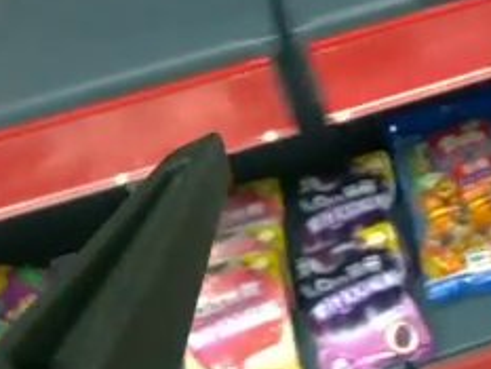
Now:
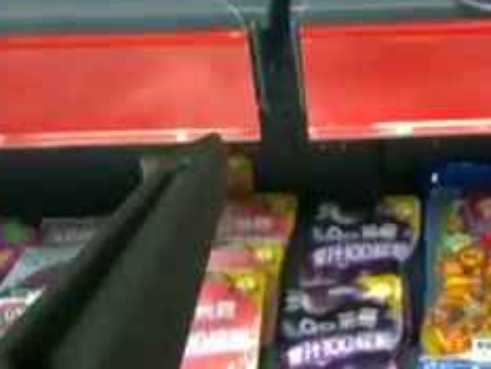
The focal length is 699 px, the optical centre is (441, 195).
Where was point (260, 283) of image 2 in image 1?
[272, 260]
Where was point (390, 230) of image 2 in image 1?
[369, 186]
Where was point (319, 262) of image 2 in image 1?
[315, 229]
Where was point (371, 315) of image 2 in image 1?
[375, 260]
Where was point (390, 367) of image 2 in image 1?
[405, 298]
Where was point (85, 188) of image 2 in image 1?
[83, 222]
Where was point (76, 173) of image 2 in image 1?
[72, 211]
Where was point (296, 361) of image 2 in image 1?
[322, 315]
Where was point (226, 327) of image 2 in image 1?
[255, 304]
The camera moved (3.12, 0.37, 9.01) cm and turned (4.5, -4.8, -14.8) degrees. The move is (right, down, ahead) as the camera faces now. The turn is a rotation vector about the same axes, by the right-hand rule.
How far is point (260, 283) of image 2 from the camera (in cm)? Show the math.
Match in image 1: (272, 260)
Lens distortion: small
With the camera's turn undone = (272, 260) rotated by (-4.5, 4.8, 14.8) degrees = (313, 276)
Disparity in x = 313 - 260 = 53 px
Pixels from centre = 313 - 441 = -128 px
Depth = (focal length * move right - pixels from centre * move ahead) / disparity = (699 * 3.12 - (-128) * 9.01) / 53 = (2180.88 - (-1153.28)) / 53 = 3334.16 / 53 = 62.9 cm
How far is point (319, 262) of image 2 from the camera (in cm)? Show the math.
Match in image 1: (315, 229)
Lens distortion: small
With the camera's turn undone = (315, 229) rotated by (-4.5, 4.8, 14.8) degrees = (362, 257)
Disparity in x = 362 - 319 = 43 px
Pixels from centre = 362 - 441 = -79 px
Depth = (focal length * move right - pixels from centre * move ahead) / disparity = (699 * 3.12 - (-79) * 9.01) / 43 = (2180.88 - (-711.79)) / 43 = 2892.67 / 43 = 67.3 cm
